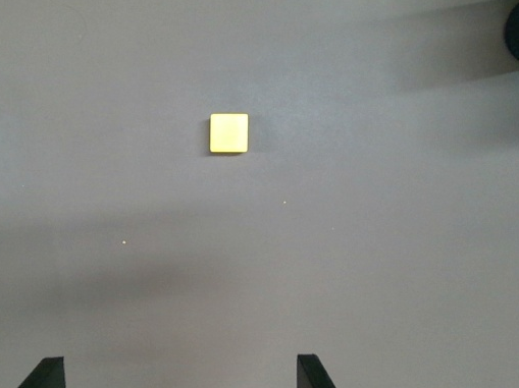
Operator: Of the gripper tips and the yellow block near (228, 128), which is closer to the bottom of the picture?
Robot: the gripper tips
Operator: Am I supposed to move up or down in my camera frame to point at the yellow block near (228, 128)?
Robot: up
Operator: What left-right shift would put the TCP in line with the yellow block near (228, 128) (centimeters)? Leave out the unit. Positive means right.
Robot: 4.3
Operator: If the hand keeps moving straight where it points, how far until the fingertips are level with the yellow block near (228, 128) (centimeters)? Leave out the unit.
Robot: 37.6
